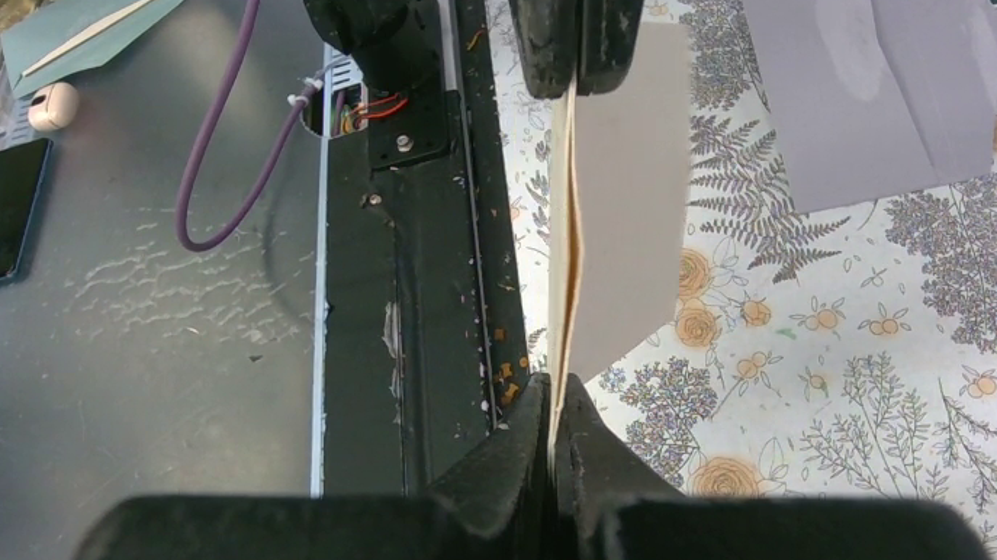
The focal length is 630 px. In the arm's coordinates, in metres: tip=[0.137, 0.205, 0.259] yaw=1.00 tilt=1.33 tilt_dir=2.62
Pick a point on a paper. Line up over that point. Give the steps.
Paper: pixel (874, 26)
Spot straight below the gripper: (648, 520)
Offset right in the picture ≈ 0.183 m
Offset up in the picture ≈ 0.323 m
Picture right, in the arm's axes = (cos(yaw), sin(yaw)) = (cos(1.00), sin(1.00)) = (0.540, 0.841)
Picture up, in the arm's axes = (-sin(yaw), cos(yaw)) = (-0.841, 0.540)
Move = offset right × picture right + offset up × picture up = 0.183 × (0.540, 0.841) + 0.323 × (-0.841, 0.540) = (-0.173, 0.328) m
Target = tip + move = (0.137, 0.205) + (-0.173, 0.328) = (-0.036, 0.533) m
Length of the move = √((-0.173)² + 0.328²) = 0.371 m
Lined up to begin with (within 0.02 m)? 0.371 ≥ 0.02, so no
